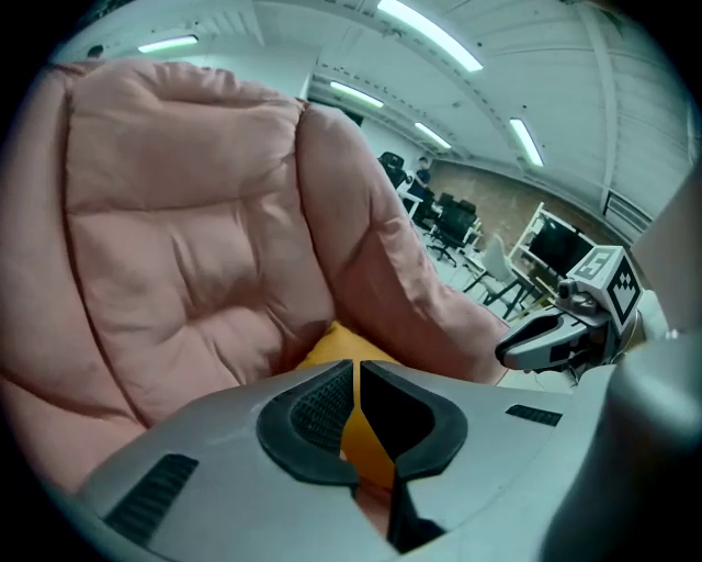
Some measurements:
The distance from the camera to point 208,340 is 16.4 centimetres.
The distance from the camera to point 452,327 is 25.1 centimetres.
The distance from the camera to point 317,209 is 28.6 centimetres.
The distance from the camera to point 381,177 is 29.3 centimetres.
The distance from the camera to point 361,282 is 31.2 centimetres.
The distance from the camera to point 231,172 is 17.0 centimetres.
